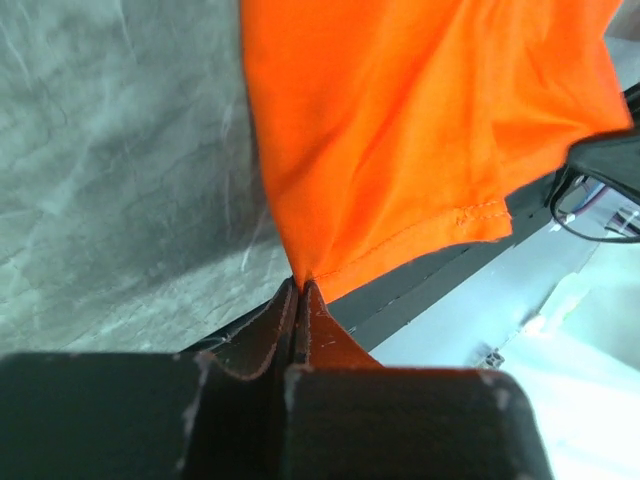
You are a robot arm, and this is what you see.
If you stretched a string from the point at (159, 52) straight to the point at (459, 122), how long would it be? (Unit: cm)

About 13 centimetres, straight-line.

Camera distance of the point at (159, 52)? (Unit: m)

Depth: 0.10 metres.

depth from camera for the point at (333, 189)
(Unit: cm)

The point at (333, 189) sits about 14 centimetres away.

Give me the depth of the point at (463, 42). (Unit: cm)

Maybe 16 centimetres.

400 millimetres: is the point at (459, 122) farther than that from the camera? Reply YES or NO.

NO.

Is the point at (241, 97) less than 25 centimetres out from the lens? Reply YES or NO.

YES.

